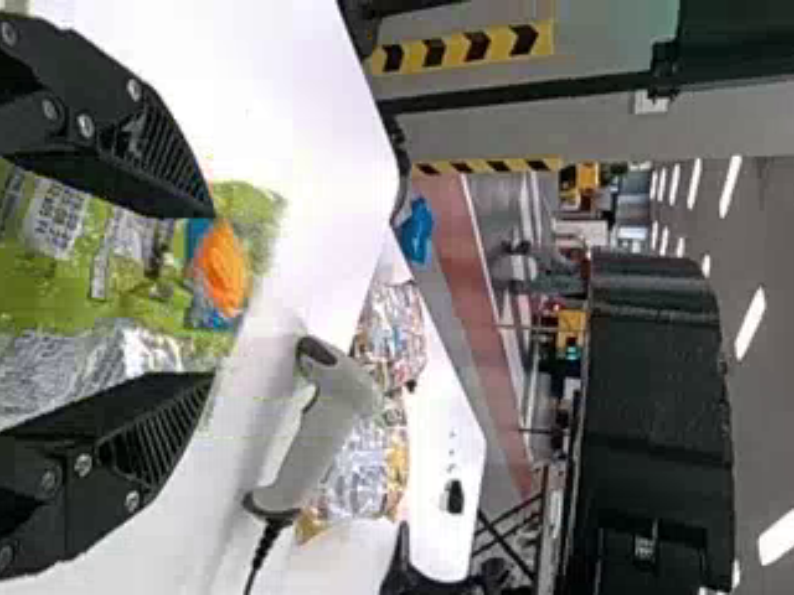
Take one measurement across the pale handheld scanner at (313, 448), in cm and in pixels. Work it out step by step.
Actual size ≈ 14.2 cm
Endpoints: (288, 521), (346, 355)
Size in pixels = √((346 − 288)² + (521 − 355)²) = 176 px
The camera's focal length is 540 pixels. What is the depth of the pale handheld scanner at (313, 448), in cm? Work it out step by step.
Depth = focal length × actual size / size in pixels = 540 × 14.2 / 176 = 43.6 cm
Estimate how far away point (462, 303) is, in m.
4.149
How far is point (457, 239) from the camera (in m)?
3.895
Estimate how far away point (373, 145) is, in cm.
64.7
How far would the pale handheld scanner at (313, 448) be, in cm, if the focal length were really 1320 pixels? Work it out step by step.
Depth = focal length × actual size / size in pixels = 1320 × 14.2 / 176 = 106.5 cm
